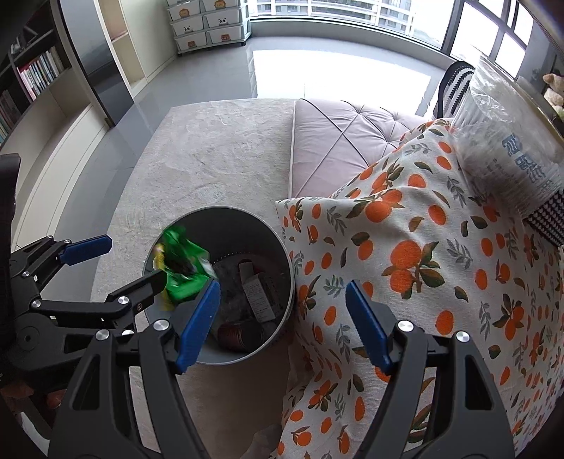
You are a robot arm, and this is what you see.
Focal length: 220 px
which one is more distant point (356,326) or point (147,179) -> point (147,179)
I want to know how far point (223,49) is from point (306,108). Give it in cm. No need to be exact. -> 150cm
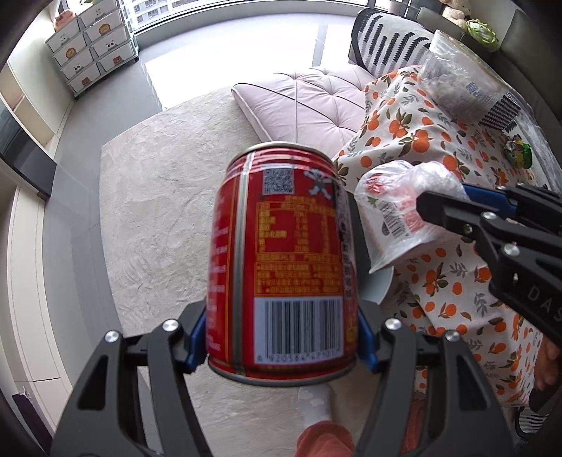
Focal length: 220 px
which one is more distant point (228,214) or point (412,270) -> point (412,270)
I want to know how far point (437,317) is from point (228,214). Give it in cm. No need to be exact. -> 37cm
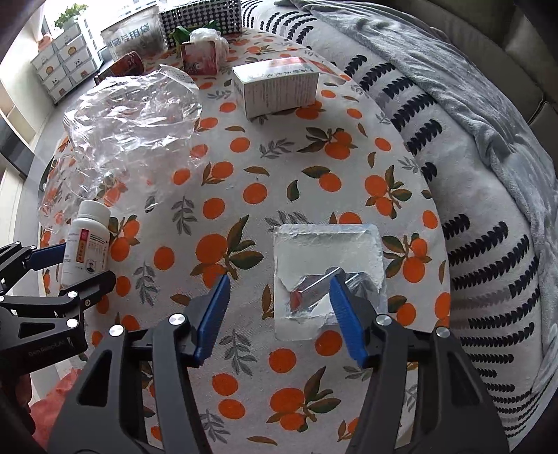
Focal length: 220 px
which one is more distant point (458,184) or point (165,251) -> point (458,184)
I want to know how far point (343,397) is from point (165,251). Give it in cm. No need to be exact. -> 19cm
